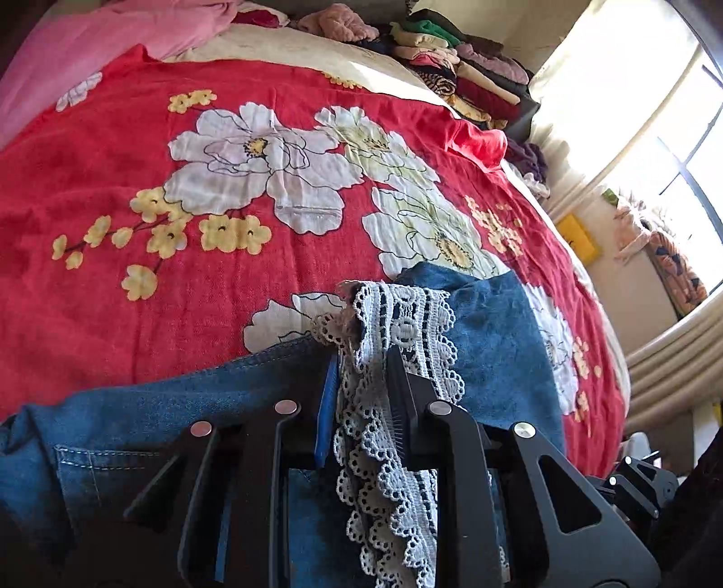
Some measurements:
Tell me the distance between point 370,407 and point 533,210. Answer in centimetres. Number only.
44.1
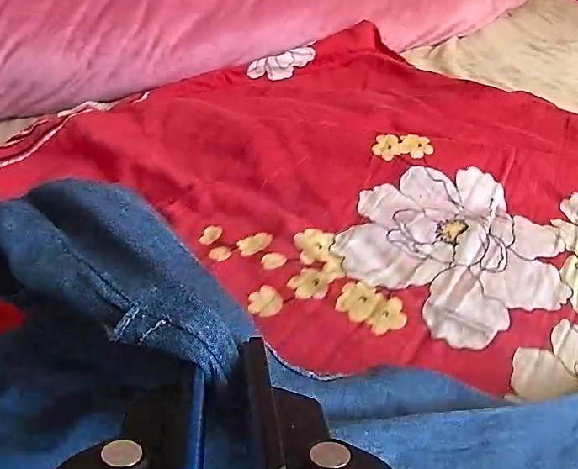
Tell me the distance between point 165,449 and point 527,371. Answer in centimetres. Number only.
24.2
